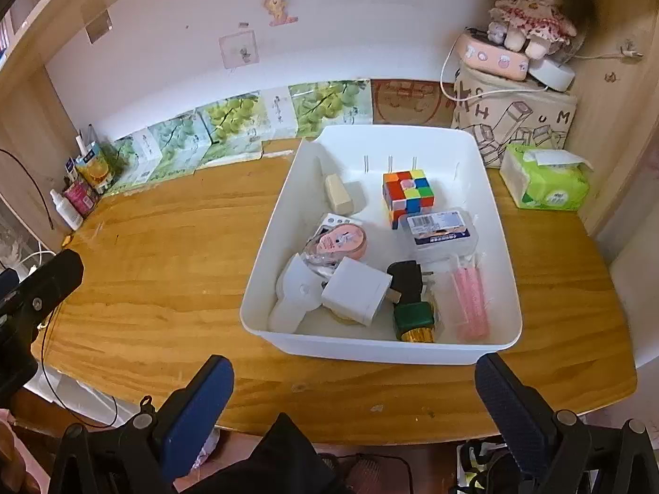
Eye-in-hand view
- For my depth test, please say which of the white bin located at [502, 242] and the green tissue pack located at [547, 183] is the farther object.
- The green tissue pack.
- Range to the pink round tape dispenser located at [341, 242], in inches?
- 12.7 inches.
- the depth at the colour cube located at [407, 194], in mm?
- 342 millimetres.
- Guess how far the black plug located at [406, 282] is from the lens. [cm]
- 31.2 centimetres.
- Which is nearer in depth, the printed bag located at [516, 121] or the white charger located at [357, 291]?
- The white charger.
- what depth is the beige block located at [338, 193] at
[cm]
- 37.4 centimetres.
